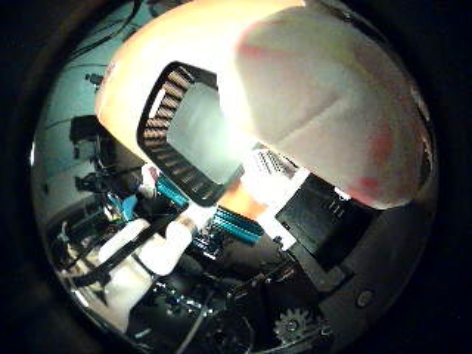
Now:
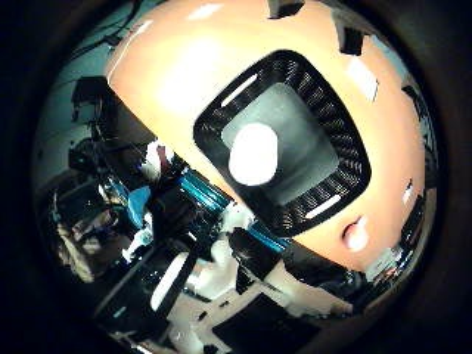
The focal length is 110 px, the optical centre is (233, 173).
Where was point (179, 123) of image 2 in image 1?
hidden
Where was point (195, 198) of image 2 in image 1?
[168, 198]
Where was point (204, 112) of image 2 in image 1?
[140, 125]
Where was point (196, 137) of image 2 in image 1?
[140, 141]
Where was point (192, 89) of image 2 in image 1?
hidden
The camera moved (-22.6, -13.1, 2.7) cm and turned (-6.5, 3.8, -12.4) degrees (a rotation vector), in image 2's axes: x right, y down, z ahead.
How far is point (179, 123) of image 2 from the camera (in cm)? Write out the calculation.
Match in image 1: hidden, so can't triangulate
Depth by eye ~ 37.8 cm
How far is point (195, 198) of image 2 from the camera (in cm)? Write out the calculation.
Match in image 1: (168, 198)
Lens distortion: too large to triangulate
Depth by eye ~ 51.1 cm
